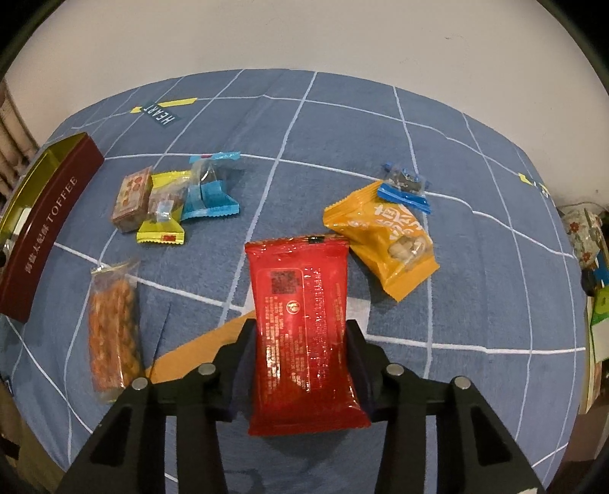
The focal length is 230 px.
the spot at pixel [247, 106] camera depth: 230 mm
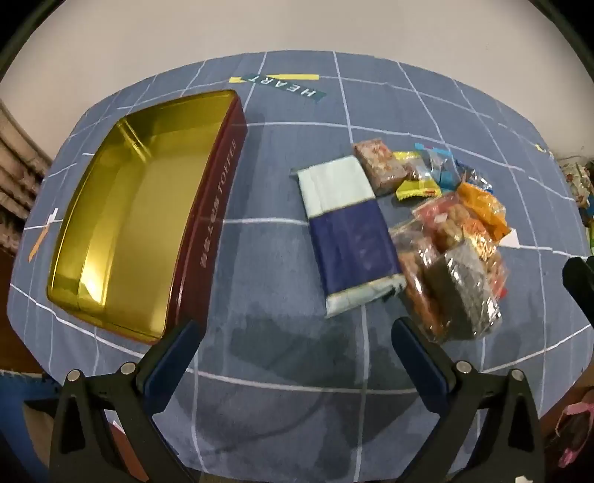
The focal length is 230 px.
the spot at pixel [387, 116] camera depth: 229 mm
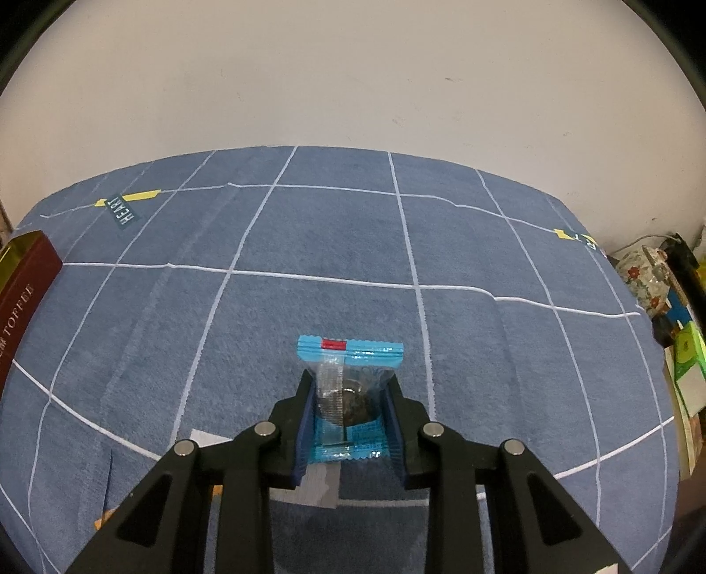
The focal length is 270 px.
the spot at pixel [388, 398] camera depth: 95 mm
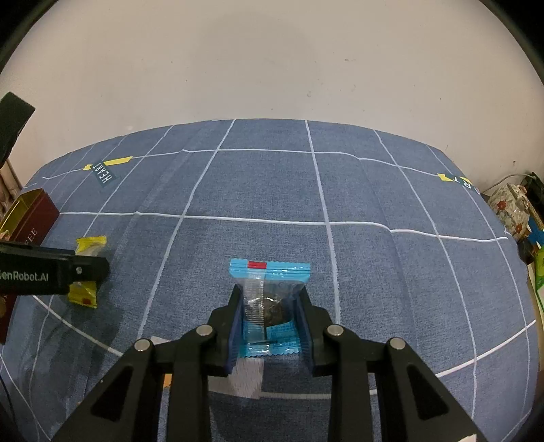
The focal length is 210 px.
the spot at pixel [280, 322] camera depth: 101 mm
